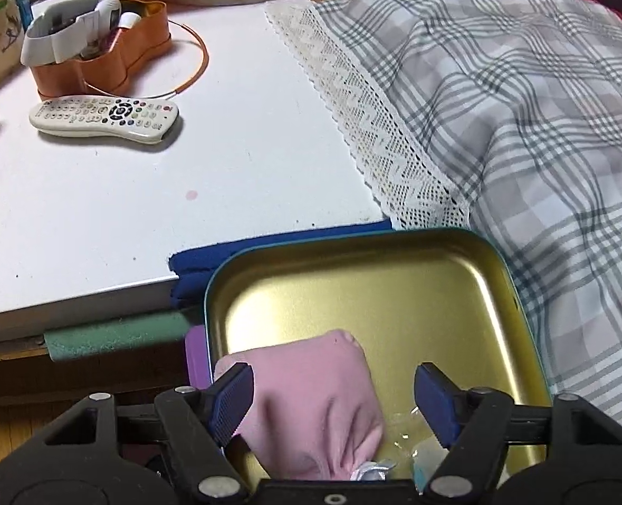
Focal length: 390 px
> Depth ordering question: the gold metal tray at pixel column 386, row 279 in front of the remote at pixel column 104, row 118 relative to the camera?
Yes.
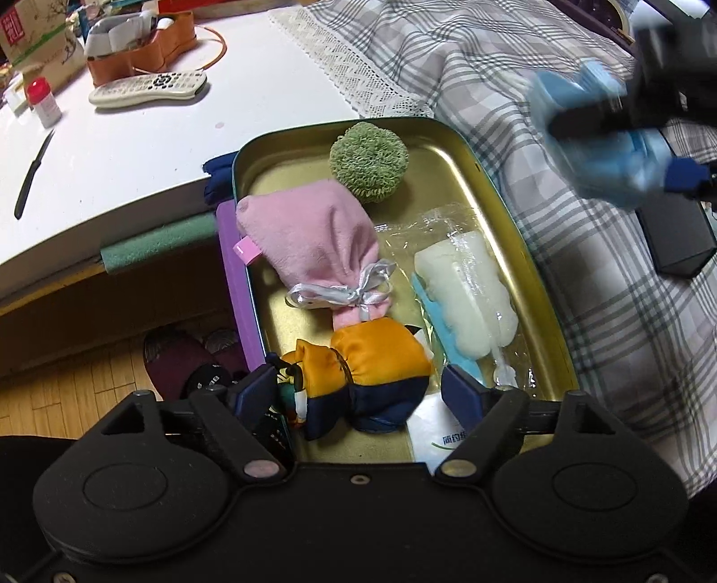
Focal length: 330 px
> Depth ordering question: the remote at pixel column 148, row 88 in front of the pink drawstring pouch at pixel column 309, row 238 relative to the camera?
No.
